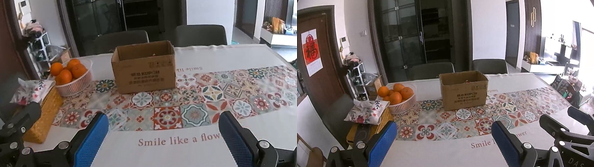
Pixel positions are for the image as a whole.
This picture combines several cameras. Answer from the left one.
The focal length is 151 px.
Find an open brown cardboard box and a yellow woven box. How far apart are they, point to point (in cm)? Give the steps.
Open brown cardboard box: at (145, 69), depth ≈ 53.9 cm
Yellow woven box: at (43, 116), depth ≈ 41.4 cm
Offset in the image plane ≈ 42.0 cm
Depth offset = 53.9 − 41.4 = 12.5 cm
Total distance = √(offset in the image plane² + depth offset²) = √(42.0² + 12.5²) = 43.8 cm
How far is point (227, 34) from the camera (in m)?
1.740
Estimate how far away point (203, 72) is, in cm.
69.0
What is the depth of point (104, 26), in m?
1.746
